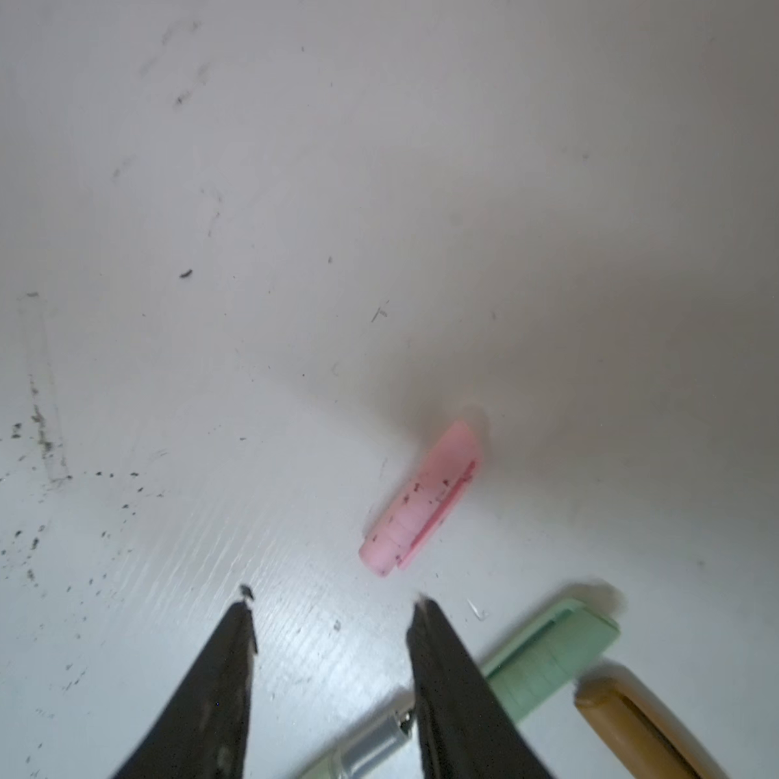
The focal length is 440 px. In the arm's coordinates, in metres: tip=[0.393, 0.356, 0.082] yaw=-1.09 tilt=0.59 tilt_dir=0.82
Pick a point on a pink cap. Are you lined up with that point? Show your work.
Pink cap: pixel (415, 515)
Spot straight below the gripper: (366, 543)
Gap right in the picture ≈ 0.018 m
Gap up in the picture ≈ 0.010 m
Picture right, in the arm's axes = (cos(yaw), sin(yaw)) = (cos(-1.09), sin(-1.09)) = (0.462, -0.887)
Picture up, in the arm's axes = (-sin(yaw), cos(yaw)) = (0.887, 0.462)
Move = gap right × picture right + gap up × picture up = 0.018 × (0.462, -0.887) + 0.010 × (0.887, 0.462) = (0.017, -0.011) m
Goal = tip + move = (0.393, 0.356) + (0.017, -0.011) = (0.410, 0.345) m
Length of the move = √(0.017² + (-0.011)²) = 0.02025 m
Lined up (within 0.02 m)? 0.02025 ≥ 0.02, so no
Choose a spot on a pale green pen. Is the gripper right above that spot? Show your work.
Pale green pen: pixel (566, 639)
Spot straight below the gripper: (366, 543)
Gap right in the picture ≈ 0.065 m
Gap up in the picture ≈ -0.026 m
Picture right, in the arm's axes = (cos(yaw), sin(yaw)) = (cos(-1.09), sin(-1.09)) = (0.462, -0.887)
Picture up, in the arm's axes = (-sin(yaw), cos(yaw)) = (0.887, 0.462)
Move = gap right × picture right + gap up × picture up = 0.065 × (0.462, -0.887) + (-0.026) × (0.887, 0.462) = (0.007, -0.070) m
Goal = tip + move = (0.393, 0.356) + (0.007, -0.070) = (0.400, 0.286) m
Length of the move = √(0.007² + (-0.070)²) = 0.070 m
Lined up (within 0.02 m)? 0.070 ≥ 0.02, so no
